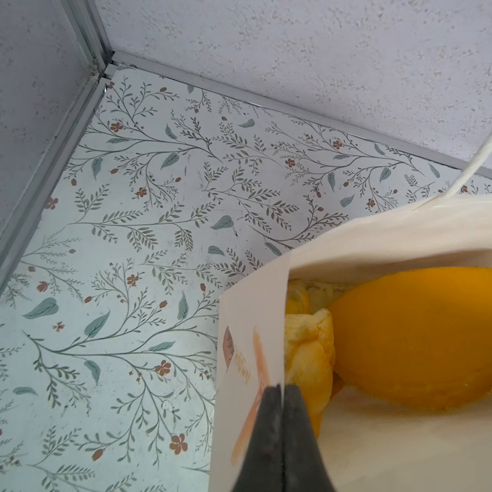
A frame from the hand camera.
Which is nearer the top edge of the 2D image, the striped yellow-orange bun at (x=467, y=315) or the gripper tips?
the striped yellow-orange bun at (x=467, y=315)
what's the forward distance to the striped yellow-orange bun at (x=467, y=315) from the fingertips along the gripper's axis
0.057 m
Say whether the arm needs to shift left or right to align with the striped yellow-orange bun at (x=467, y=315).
right
